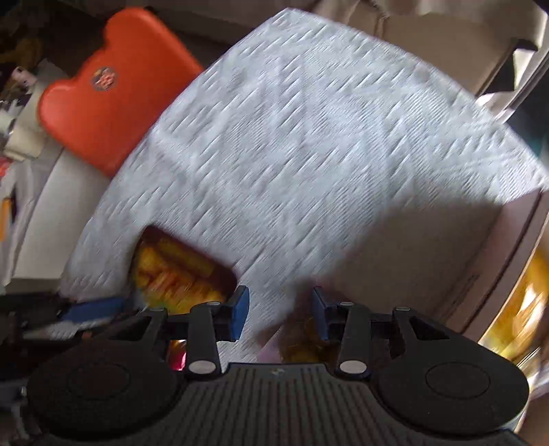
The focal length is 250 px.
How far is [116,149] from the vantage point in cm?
49.1

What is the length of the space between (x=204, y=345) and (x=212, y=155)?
16.8 cm

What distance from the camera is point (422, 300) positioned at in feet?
0.50

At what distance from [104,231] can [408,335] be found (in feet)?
0.86

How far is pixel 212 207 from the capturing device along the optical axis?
193mm

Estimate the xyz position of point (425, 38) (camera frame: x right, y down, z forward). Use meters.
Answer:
(0.267, -0.349, 0.304)

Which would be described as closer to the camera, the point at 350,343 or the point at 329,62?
the point at 350,343

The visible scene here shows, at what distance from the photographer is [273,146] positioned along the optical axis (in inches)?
7.51

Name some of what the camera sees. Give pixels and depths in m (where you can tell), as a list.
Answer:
- pink box (508, 257)
- brownish snack pack (302, 340): 0.164 m

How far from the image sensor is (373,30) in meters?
0.37

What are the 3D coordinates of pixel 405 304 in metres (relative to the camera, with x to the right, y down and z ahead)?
(0.087, 0.049, 0.154)

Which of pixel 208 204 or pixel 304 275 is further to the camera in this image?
pixel 208 204

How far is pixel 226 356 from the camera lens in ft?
0.57

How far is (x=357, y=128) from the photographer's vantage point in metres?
0.18

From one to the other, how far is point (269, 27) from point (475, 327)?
0.32 m

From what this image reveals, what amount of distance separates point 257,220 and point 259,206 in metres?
0.01

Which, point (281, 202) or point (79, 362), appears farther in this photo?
point (281, 202)

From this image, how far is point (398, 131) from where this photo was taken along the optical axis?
172 millimetres
